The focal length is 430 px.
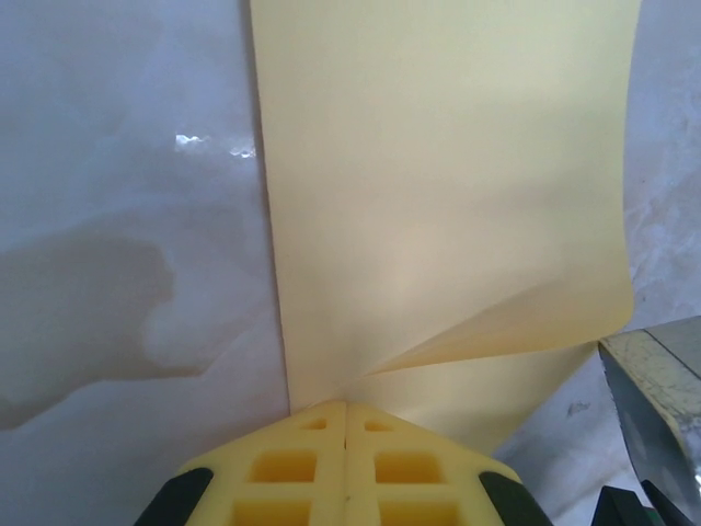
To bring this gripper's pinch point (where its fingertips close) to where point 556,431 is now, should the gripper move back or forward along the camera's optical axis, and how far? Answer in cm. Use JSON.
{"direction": "forward", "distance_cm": 5.6}

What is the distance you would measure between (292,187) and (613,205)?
10.2 cm

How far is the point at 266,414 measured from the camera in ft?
0.275

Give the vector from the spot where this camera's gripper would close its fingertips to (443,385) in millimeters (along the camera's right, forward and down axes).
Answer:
(24, 14, -5)

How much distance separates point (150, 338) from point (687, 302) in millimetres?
203

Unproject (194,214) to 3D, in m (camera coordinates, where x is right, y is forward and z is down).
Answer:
(-0.023, 0.065, -0.008)

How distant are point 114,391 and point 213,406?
1.7 cm

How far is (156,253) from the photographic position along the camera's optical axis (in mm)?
64

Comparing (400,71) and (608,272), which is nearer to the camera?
(400,71)

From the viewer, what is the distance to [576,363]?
0.142 metres

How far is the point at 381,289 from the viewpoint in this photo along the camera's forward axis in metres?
0.089

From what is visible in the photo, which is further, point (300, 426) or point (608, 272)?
point (608, 272)

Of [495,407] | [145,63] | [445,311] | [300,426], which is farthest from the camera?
[495,407]

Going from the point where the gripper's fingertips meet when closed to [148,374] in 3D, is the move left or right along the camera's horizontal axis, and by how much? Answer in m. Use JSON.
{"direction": "left", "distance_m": 0.032}

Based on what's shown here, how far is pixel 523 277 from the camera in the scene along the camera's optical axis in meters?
0.112

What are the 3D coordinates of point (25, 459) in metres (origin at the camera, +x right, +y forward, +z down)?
(-0.048, 0.064, 0.029)

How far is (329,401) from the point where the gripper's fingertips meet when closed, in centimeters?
0.8

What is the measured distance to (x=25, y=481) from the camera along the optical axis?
6.5 cm

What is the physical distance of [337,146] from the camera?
0.243 feet

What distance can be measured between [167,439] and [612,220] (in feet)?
0.425

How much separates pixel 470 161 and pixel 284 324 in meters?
0.051

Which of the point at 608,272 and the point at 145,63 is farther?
the point at 608,272

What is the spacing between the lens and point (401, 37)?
0.243ft

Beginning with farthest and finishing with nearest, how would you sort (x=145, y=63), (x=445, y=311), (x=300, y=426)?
1. (x=445, y=311)
2. (x=300, y=426)
3. (x=145, y=63)

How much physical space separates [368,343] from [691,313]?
0.555 feet

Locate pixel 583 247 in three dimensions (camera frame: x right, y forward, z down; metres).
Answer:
(0.069, 0.122, -0.006)

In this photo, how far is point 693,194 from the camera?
0.489 ft
